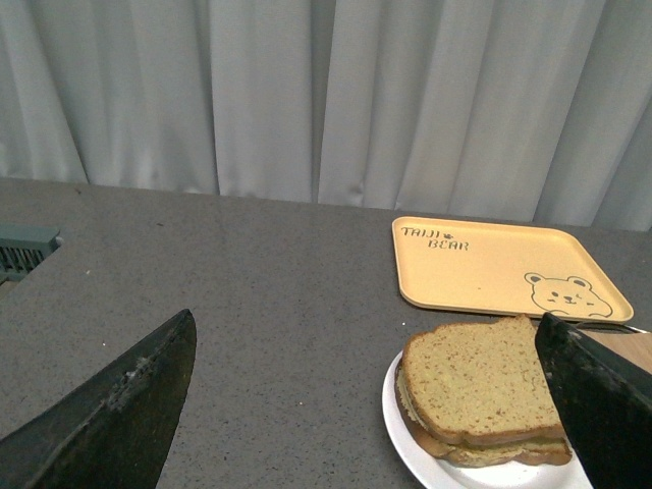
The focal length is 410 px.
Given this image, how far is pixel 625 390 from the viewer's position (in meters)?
0.07

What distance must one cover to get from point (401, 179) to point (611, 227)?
1.338ft

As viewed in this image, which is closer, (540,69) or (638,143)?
(540,69)

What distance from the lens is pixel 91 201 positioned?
0.74 meters

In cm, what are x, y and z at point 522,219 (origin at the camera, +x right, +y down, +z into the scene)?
(36.3, -5.7, 74.7)

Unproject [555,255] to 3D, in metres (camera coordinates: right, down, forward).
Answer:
(0.371, 0.008, 0.651)

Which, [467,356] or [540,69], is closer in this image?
[467,356]

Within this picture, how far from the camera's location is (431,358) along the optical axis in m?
0.37

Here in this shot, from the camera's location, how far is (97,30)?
636 millimetres

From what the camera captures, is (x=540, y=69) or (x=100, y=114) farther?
(x=100, y=114)

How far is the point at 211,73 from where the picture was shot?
0.66 m

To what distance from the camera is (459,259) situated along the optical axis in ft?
2.05

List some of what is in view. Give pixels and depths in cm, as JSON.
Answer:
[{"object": "vent-like grille", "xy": [20, 250], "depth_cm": 62.6}, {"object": "plate", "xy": [397, 423], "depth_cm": 36.0}]

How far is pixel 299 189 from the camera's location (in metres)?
0.75

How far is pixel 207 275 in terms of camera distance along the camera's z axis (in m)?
0.56

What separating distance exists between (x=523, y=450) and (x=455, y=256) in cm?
33.9

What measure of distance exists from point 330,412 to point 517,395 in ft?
0.55

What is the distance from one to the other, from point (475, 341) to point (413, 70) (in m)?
0.43
